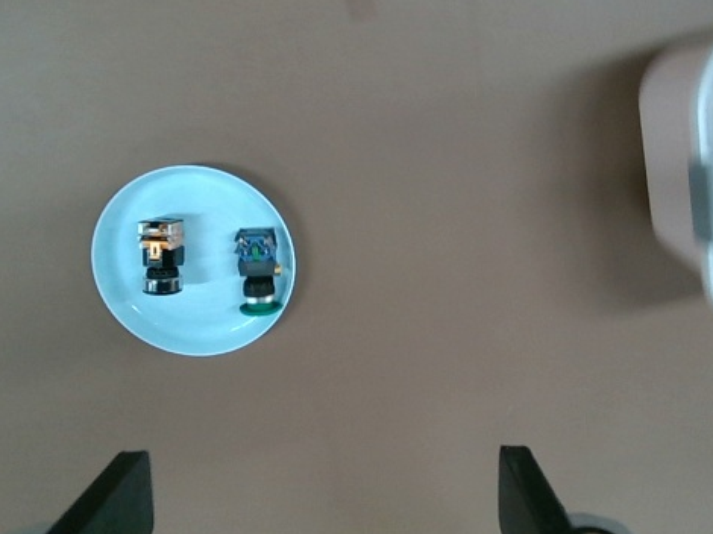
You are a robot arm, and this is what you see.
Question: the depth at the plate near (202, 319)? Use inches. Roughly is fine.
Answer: 23 inches

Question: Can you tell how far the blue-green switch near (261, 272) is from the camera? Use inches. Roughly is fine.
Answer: 21 inches

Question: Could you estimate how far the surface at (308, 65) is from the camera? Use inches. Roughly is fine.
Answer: 20 inches

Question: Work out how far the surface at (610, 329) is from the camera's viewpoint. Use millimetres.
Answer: 603 millimetres

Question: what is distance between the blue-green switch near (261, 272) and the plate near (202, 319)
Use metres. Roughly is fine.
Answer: 0.09 metres

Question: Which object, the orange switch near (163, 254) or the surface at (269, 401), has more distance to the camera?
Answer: the surface at (269, 401)

